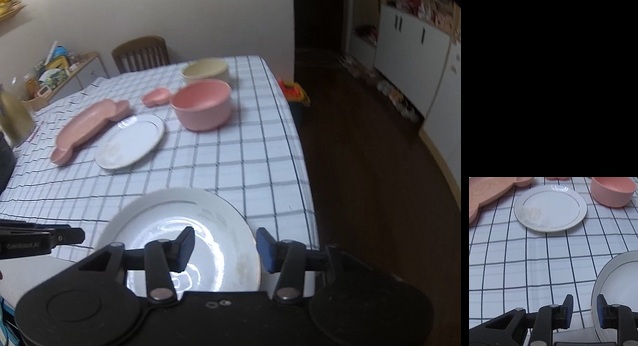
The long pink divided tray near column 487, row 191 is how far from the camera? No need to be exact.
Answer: That's 37 cm.
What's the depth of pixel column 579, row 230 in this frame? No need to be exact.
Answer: The camera is 31 cm from pixel column 579, row 230.
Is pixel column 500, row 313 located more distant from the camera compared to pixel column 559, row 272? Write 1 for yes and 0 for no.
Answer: 0
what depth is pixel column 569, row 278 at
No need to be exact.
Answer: 26 cm.
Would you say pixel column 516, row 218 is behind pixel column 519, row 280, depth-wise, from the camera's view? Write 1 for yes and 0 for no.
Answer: 1
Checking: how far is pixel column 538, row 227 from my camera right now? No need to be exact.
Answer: The depth is 30 cm.
